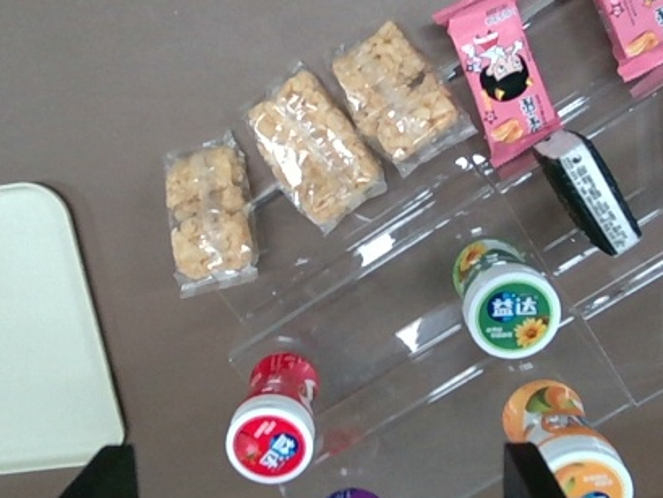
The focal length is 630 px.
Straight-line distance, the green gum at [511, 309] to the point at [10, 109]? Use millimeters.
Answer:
Approximately 429 millimeters.
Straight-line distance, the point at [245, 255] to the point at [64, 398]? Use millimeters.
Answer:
Approximately 246 millimeters.
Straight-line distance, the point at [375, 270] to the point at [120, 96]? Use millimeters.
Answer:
Approximately 253 millimeters.
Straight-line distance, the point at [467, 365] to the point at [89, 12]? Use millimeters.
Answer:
Approximately 396 millimeters.
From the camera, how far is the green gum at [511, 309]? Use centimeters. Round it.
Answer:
37 centimeters.
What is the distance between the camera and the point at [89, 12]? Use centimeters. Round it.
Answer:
I'd estimate 50 centimeters.
